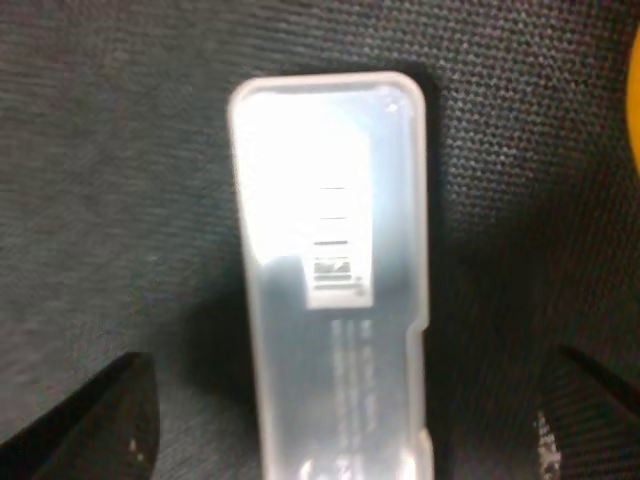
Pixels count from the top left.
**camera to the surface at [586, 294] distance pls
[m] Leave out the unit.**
0.131

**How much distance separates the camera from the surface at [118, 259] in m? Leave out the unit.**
0.132

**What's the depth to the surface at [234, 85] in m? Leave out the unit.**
0.123

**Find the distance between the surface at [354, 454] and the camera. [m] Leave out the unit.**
0.130

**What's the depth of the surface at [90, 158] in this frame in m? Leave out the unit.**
0.127

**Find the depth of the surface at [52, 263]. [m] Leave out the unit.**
0.133

